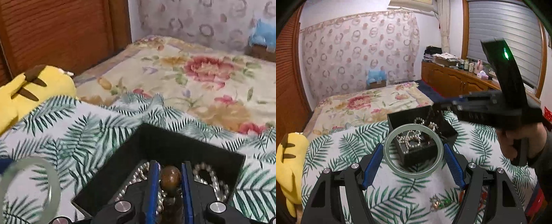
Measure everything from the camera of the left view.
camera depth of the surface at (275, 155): 47 centimetres.
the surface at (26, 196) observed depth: 25 centimetres.
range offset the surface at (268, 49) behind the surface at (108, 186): 119 centimetres.
